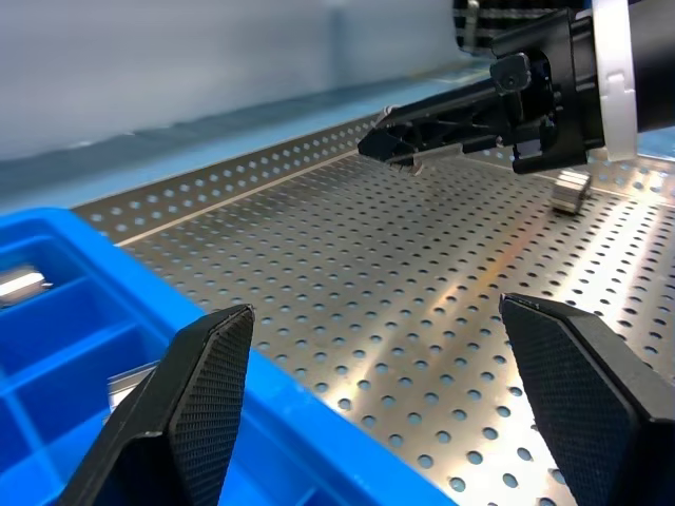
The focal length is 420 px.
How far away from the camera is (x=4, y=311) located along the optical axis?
182mm

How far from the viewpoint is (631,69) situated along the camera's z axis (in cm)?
13.9

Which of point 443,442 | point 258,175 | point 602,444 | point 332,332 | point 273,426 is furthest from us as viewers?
point 258,175

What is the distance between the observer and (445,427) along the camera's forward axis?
0.204 m

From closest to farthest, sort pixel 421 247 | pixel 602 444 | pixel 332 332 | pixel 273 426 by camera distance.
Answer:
pixel 602 444
pixel 273 426
pixel 332 332
pixel 421 247

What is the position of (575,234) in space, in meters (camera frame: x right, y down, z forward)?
(0.204, -0.020, 0.355)

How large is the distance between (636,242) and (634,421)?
348mm

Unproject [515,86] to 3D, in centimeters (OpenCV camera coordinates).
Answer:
(6.7, -6.5, 15.6)

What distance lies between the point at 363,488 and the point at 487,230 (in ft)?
0.984

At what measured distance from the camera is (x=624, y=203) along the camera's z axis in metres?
0.404

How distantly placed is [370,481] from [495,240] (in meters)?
0.281

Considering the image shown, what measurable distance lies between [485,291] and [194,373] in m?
0.251

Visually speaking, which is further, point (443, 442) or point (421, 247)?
point (421, 247)

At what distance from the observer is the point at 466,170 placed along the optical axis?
48.8cm

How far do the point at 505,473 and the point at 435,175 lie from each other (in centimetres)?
34.8

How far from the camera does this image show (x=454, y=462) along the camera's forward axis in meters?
0.189

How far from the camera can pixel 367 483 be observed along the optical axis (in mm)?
106

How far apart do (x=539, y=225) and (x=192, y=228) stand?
311 mm

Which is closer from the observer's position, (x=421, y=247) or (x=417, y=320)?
(x=417, y=320)

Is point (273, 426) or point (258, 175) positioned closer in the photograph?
point (273, 426)

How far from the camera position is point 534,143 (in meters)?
0.171

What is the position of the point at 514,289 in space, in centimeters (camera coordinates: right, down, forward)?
(12.3, 2.3, 29.1)

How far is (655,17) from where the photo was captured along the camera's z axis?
13.5 centimetres
